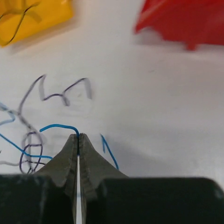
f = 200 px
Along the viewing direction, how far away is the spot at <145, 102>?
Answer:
22.5 cm.
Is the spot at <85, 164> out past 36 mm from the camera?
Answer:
Yes.
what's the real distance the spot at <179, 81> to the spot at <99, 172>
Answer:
16.9 cm.
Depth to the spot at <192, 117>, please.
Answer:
20.9 cm.
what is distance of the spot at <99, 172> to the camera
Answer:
7.8 cm.
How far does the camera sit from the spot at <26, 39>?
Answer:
29.5 cm.
